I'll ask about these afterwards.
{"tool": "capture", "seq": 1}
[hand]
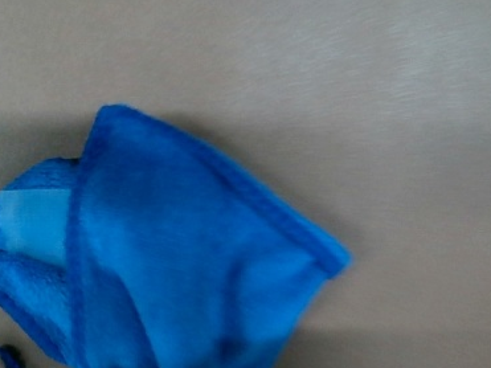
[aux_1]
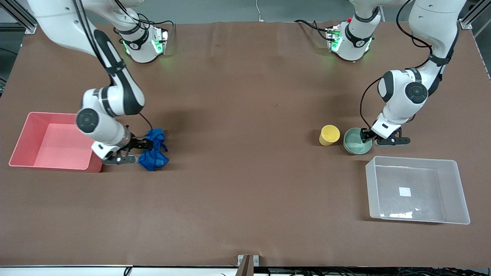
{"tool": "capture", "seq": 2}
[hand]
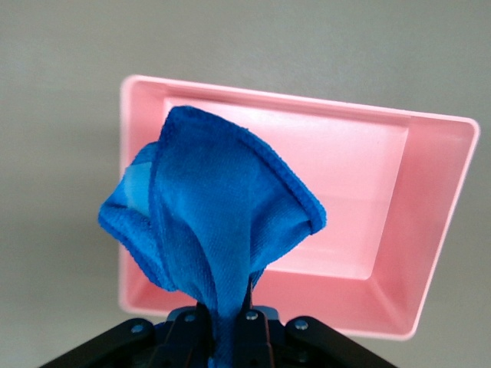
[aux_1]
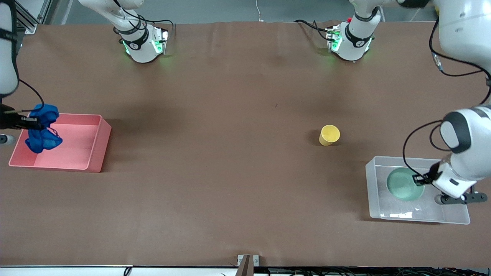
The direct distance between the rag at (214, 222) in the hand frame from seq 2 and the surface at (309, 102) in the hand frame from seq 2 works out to 18.9 cm.
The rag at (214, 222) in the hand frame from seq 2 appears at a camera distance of 13.6 cm.
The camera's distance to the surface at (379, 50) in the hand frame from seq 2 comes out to 33.3 cm.
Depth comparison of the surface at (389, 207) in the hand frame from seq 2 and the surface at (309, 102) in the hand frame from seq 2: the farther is the surface at (389, 207) in the hand frame from seq 2.
